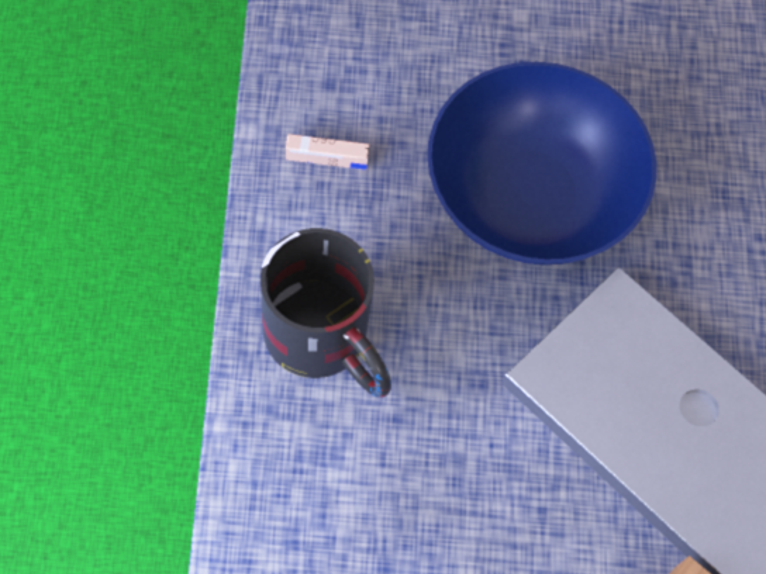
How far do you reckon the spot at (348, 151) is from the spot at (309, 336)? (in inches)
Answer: about 6.9 inches
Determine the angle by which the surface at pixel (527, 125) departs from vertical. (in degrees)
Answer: about 52 degrees
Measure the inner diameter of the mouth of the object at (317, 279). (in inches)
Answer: about 2.5 inches
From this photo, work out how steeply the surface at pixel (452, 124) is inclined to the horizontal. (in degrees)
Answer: about 62 degrees
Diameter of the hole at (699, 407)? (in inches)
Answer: about 1.0 inches
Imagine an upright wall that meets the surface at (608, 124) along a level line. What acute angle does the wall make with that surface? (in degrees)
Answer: about 31 degrees
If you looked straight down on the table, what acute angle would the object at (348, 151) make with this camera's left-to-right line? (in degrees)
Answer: about 7 degrees
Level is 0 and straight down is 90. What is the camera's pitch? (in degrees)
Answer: about 67 degrees
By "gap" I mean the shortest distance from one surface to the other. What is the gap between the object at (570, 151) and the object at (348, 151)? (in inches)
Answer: about 1.9 inches
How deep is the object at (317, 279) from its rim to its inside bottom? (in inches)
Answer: about 3.0 inches
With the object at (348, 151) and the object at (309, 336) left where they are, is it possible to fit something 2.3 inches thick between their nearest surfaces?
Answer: yes
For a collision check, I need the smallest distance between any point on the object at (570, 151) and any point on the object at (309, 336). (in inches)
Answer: about 2.8 inches
